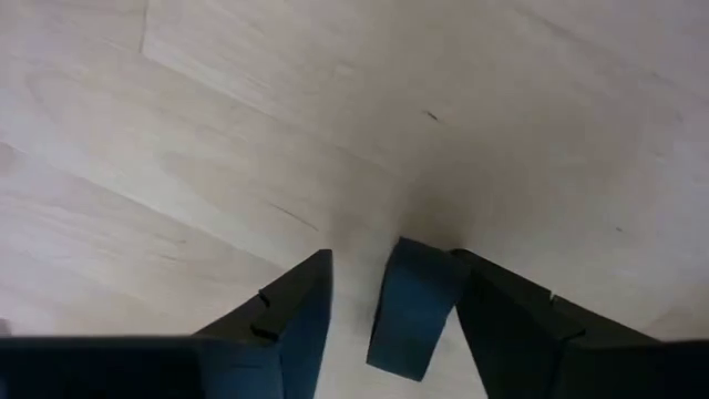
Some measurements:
depth to pixel (70,331) - 15 cm
distance from pixel (234,228) to pixel (100,94) - 5 cm
pixel (470,272) distance to camera - 9 cm
pixel (234,228) z-depth - 11 cm
spatial distance pixel (70,331) to pixel (574,299) - 19 cm
pixel (28,129) range from camera - 10 cm
